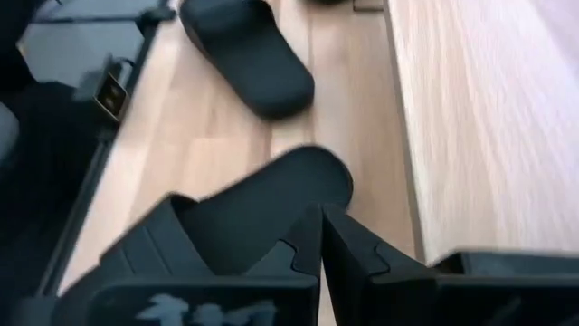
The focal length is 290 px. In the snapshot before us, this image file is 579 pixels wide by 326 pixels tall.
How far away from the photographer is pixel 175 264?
198mm

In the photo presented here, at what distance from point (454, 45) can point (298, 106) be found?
0.17 meters

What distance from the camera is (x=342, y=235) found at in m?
0.08

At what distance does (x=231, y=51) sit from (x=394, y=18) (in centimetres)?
21.5

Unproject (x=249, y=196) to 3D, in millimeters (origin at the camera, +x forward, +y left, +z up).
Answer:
(273, 38, -30)

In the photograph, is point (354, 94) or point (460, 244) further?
point (354, 94)

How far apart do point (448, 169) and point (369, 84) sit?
0.736 ft

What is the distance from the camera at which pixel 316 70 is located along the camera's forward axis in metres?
0.37

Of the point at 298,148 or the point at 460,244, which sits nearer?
the point at 460,244

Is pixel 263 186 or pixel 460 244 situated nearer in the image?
pixel 460 244

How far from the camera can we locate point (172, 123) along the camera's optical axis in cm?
33.9

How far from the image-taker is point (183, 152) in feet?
1.05

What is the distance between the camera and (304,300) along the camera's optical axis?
0.04 metres

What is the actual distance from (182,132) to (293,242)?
292mm

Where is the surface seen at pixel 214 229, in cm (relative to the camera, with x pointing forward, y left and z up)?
(26.0, 6.7, -5.7)

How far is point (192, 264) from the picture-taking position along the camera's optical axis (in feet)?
0.64

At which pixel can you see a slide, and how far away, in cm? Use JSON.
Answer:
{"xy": [245, 217], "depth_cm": 26.2}

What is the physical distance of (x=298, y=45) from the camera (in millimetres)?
391
